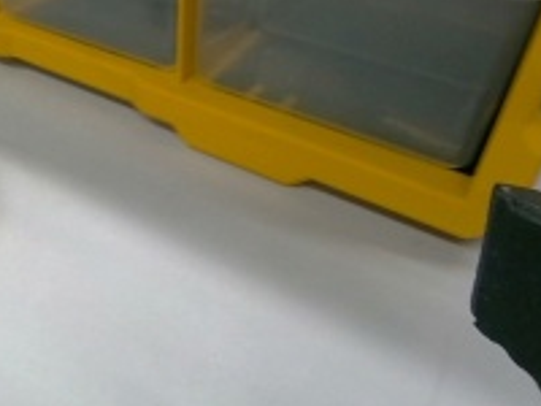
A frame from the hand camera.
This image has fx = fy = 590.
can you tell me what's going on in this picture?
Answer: a yellow-framed case with see-through panels sits on a plain white surface, with a dark gripper finger poking in at the right edge.
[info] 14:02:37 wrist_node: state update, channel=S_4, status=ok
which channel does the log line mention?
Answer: S_4
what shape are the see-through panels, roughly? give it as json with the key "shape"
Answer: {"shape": "rectangular"}
The yellow-framed organiser cabinet at pixel (301, 152) is how far from the camera?
Answer: 22.7 cm.
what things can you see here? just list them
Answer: yellow-framed case, white surface, dark gripper finger
